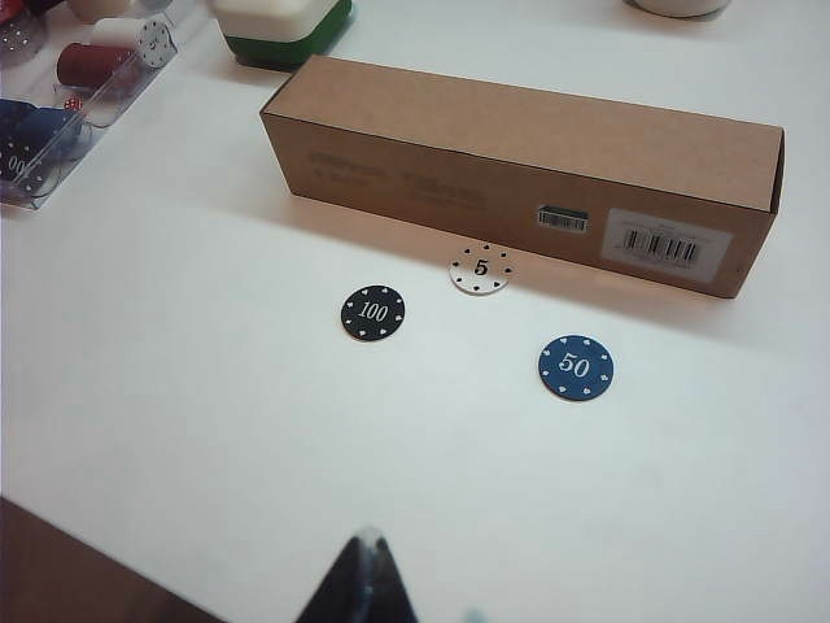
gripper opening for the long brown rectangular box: 3.6 in
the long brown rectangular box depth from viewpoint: 12.3 in
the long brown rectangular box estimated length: 11.3 in
